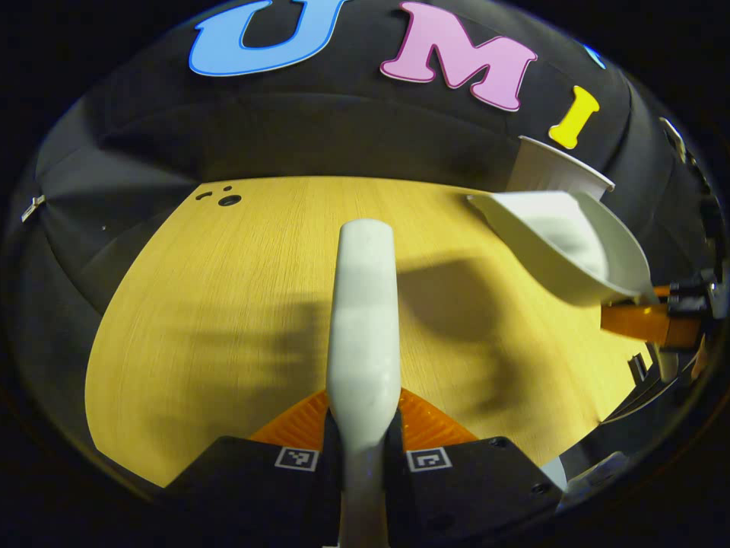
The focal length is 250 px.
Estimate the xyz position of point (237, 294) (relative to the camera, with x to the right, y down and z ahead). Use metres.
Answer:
(-0.168, 0.031, 0.289)

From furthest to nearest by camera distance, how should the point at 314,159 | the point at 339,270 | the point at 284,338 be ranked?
the point at 314,159 → the point at 284,338 → the point at 339,270

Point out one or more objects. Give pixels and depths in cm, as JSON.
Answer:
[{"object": "broom", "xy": [365, 320], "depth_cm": 11.5}, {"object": "wooden desktop", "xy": [216, 304], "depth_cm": 27.2}]

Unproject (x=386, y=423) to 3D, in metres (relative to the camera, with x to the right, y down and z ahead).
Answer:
(0.010, 0.076, 0.090)

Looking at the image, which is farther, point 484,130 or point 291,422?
point 484,130

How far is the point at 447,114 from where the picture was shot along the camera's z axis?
0.447 m

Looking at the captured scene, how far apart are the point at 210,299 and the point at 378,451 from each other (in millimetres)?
295

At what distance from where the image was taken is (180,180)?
0.486 meters

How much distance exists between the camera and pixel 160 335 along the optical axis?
222 millimetres

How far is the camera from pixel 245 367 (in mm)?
219

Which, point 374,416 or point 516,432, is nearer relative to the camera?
point 374,416

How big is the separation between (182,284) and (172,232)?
18.9 cm

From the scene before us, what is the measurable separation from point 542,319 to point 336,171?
1.946 feet

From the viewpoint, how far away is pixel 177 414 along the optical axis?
6.15 inches

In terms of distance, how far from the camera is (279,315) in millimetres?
275

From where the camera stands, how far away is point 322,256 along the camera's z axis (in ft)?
1.189

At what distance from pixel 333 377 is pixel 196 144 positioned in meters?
0.661

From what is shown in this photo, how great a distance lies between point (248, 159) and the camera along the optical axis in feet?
1.654
